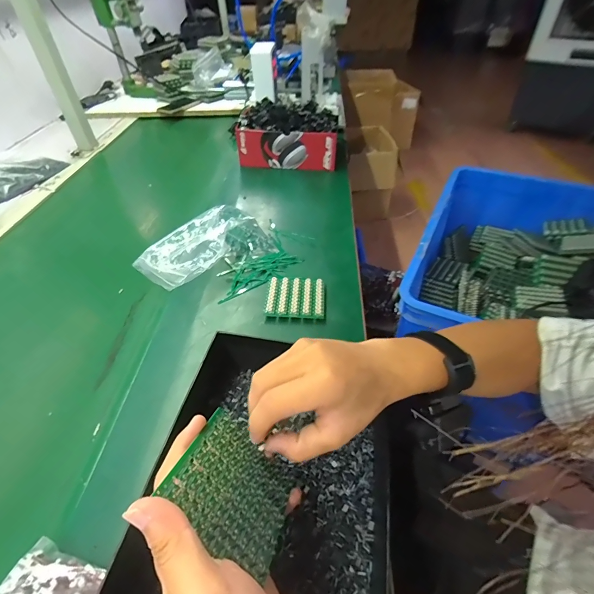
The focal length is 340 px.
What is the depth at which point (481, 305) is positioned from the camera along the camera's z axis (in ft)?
2.599

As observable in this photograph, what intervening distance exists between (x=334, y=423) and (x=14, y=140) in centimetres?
132.4

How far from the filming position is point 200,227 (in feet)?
2.072

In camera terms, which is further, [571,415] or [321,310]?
[321,310]

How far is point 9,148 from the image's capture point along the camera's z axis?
1.028 m

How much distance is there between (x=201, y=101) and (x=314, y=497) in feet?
4.275

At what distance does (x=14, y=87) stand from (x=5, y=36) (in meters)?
0.130

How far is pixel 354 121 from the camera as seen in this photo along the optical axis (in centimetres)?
236.7

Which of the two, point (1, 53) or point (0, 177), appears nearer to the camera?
point (0, 177)

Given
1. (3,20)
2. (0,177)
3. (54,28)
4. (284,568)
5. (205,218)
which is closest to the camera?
(284,568)

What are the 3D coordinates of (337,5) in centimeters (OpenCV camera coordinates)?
(10.7, -77.3, 91.2)

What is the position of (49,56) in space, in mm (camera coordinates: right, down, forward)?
(-590, -574, 821)

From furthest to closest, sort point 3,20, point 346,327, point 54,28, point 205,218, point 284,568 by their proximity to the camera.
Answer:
1. point 54,28
2. point 3,20
3. point 205,218
4. point 346,327
5. point 284,568

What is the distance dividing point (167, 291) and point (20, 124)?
99.7 centimetres

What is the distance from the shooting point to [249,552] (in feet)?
0.655

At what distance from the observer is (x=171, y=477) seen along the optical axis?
0.196 meters

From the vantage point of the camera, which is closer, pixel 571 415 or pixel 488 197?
pixel 571 415

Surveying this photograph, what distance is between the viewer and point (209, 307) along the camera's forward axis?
52.6 cm

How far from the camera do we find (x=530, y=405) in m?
0.340

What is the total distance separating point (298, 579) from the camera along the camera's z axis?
0.255 m

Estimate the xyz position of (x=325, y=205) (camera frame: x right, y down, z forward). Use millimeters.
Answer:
(61, -201, 754)

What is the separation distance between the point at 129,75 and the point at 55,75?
0.563 m

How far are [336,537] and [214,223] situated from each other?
521mm
